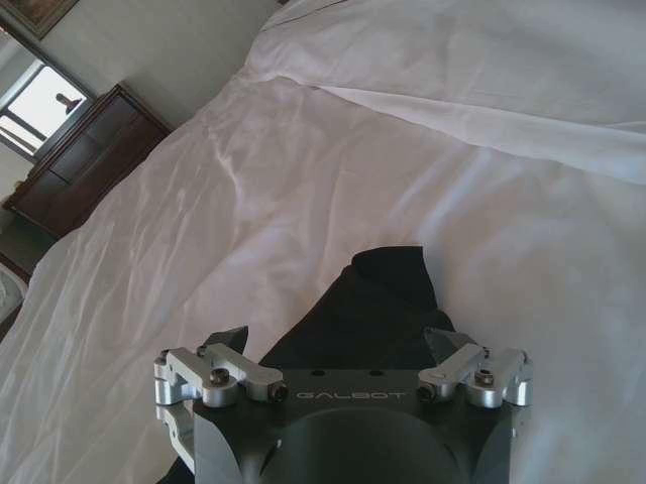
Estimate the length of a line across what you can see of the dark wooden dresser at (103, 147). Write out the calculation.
Physical size ≈ 110.8 cm
Opposite edges: (32, 221), (143, 106)
Size in pixels = √((143 − 32)² + (221 − 106)²) = 160 px
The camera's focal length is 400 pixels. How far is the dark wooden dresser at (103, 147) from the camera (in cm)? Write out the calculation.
Distance from the camera = focal length × physical size / size in pixels = 400 × 110.8 / 160 = 277.0 cm
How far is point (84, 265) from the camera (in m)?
1.020
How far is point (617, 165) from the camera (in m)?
0.240
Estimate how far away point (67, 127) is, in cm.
289.7
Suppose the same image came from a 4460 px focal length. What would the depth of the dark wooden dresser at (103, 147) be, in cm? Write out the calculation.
Distance from the camera = focal length × physical size / size in pixels = 4460 × 110.8 / 160 = 3088.6 cm
